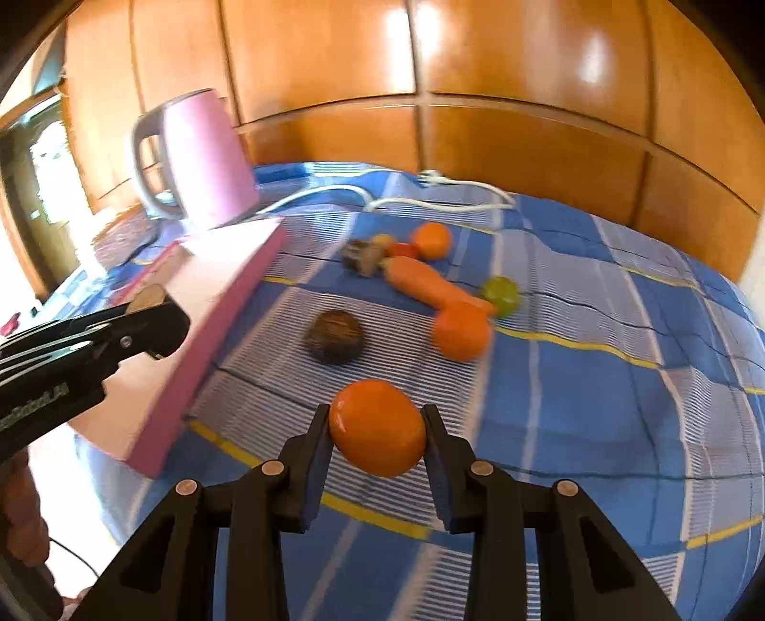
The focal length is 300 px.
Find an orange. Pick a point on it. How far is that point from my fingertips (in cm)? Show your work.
Where the fingertips would meet: pixel (378, 414), depth ~ 12.9 cm
Orange: pixel (377, 427), depth ~ 9.7 cm
Ahead = object depth - fingertip depth = 9.7 - 12.9 = -3.2 cm
Right of the fingertips ~ -0.1 cm
Down from the fingertips ~ -0.4 cm
Straight-line distance = sqrt(ahead**2 + right**2 + down**2) = sqrt((-3.2)**2 + (-0.1)**2 + (-0.4)**2) = 3.2 cm
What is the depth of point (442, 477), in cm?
7.8
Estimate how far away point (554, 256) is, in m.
0.275
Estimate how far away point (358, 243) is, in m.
0.262
